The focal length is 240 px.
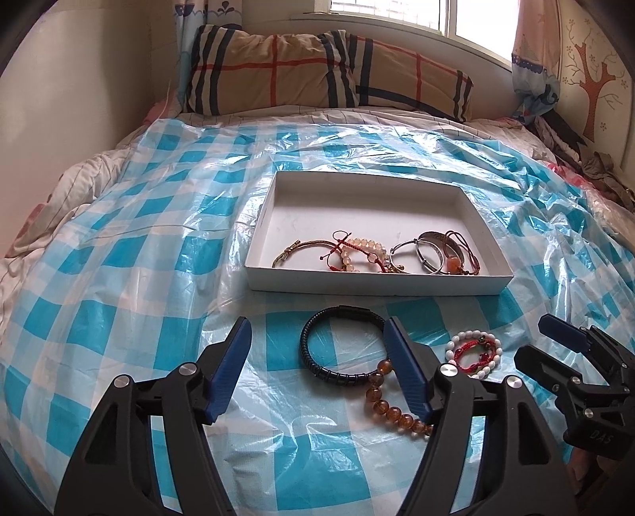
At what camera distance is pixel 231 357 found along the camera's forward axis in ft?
0.295

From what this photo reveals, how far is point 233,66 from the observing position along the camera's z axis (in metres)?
0.619

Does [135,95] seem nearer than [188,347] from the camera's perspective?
No

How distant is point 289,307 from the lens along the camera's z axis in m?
0.219

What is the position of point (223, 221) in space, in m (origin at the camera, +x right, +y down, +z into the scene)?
(-0.123, -0.049, 0.308)

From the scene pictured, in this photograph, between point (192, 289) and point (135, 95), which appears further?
point (135, 95)

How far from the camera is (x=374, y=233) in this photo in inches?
11.62

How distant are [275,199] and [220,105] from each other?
65.4 centimetres

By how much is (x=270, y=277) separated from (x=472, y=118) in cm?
124.0

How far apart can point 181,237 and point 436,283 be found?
290 mm

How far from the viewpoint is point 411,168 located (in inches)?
16.95

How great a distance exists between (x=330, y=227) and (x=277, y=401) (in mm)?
207

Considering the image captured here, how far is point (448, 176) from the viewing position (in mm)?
409

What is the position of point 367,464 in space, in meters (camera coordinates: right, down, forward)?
(0.034, 0.135, 0.116)

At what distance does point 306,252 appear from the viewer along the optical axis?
269 millimetres

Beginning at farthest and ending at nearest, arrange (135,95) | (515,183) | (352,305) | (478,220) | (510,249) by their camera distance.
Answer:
(135,95), (515,183), (478,220), (510,249), (352,305)

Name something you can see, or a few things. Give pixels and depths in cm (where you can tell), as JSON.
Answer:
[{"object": "amber bead bracelet", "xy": [393, 409]}, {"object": "checked plastic sheet", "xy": [118, 278], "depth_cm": 20.8}, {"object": "black braided bracelet", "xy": [341, 345]}]

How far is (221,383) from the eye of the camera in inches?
3.03
